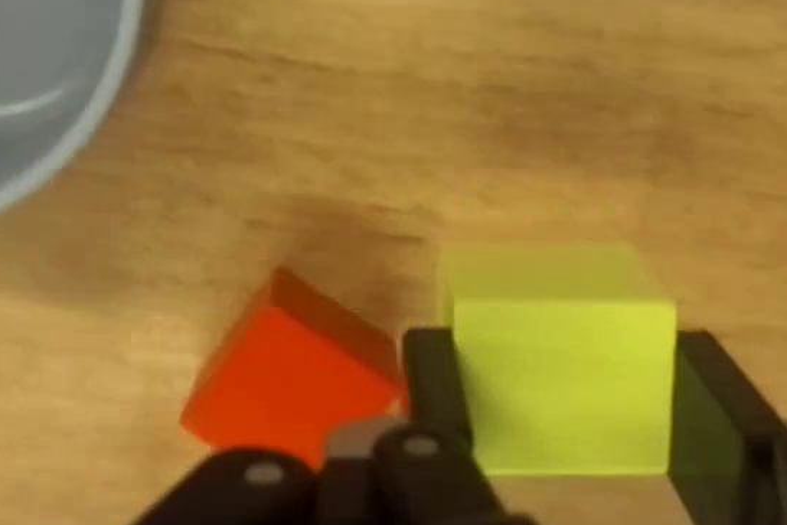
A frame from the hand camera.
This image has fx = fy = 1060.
(1) Who's farther from the camera here, the green block at <557, 310> or the orange-red block at <300, 375>?
Solution: orange-red block
(2) Find the true width of the green block at <557, 310>. (in cm) Leave out the unit.
Solution: 3.2
